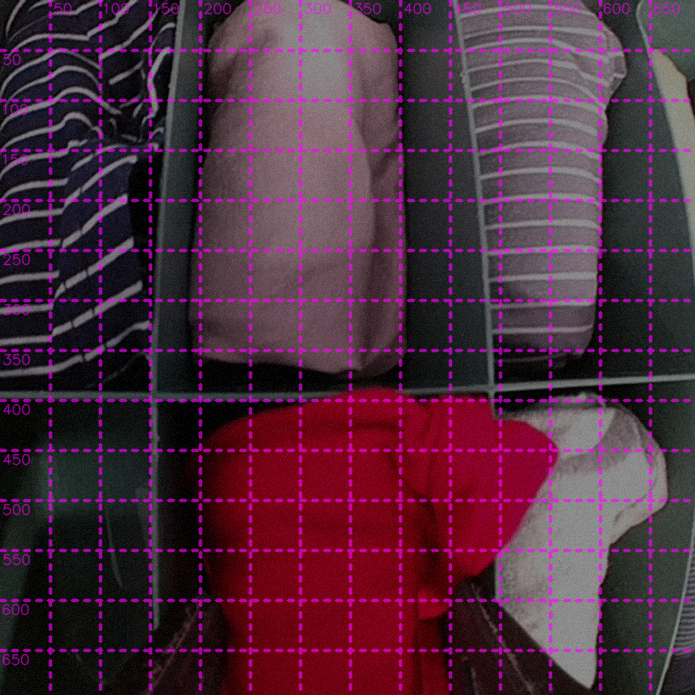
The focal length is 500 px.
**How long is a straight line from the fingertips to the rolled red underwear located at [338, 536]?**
approximately 3.1 centimetres

